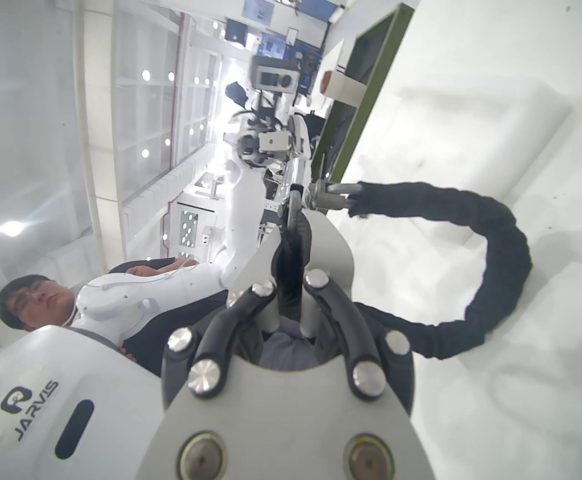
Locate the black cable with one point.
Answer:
[500, 259]

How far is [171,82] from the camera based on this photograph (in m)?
5.847

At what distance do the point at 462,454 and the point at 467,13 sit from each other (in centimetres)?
55.4

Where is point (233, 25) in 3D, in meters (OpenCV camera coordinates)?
(-1.354, -4.826, 4.800)

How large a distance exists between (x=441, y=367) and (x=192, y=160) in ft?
25.574

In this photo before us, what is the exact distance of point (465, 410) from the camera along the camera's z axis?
196mm

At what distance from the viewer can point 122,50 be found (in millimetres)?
4159

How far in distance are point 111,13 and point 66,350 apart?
5875 millimetres

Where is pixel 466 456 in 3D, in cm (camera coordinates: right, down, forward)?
(16.5, 21.1, 18.1)

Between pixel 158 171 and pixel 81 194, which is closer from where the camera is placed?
pixel 81 194

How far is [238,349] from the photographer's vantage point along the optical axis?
72 mm

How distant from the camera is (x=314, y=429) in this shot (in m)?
0.049

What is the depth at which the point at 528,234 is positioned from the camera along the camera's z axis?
18.1cm

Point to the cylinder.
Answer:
[297, 200]

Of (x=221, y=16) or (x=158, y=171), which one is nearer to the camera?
(x=221, y=16)

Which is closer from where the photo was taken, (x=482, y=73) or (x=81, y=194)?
(x=482, y=73)

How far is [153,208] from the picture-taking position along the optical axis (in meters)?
6.167

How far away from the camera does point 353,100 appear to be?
723 millimetres

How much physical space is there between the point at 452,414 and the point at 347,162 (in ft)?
2.079
